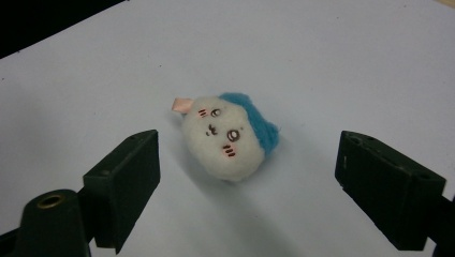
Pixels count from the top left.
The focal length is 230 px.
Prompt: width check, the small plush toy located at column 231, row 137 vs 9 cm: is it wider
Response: No

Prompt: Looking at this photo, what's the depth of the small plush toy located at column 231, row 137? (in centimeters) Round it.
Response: Along the camera's viewing axis, the small plush toy located at column 231, row 137 is 14 cm out.

